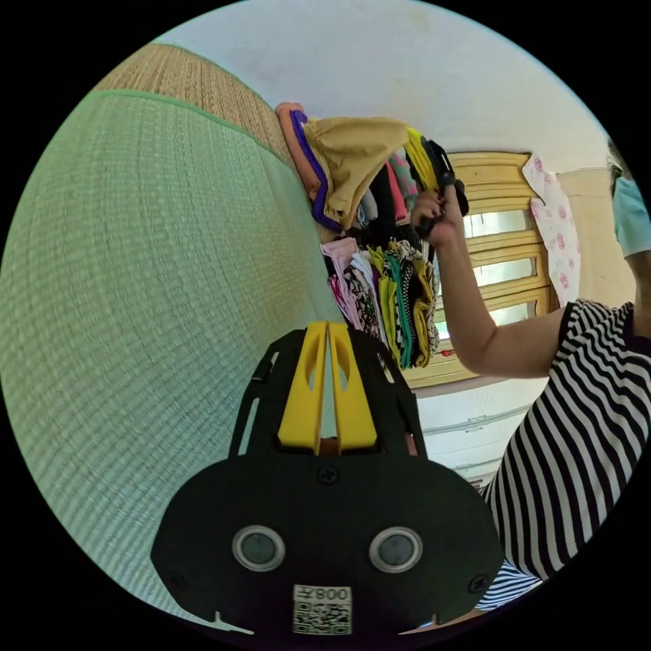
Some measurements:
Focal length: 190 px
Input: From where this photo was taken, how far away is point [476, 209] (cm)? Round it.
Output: Around 121 cm.
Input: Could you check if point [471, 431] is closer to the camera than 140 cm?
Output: No.
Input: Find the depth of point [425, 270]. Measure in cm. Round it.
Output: Around 59 cm.
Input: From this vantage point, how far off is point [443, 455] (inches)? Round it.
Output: Around 103 in.
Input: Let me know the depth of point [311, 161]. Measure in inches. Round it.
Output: Around 19 in.
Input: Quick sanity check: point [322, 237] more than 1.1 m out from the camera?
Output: No.
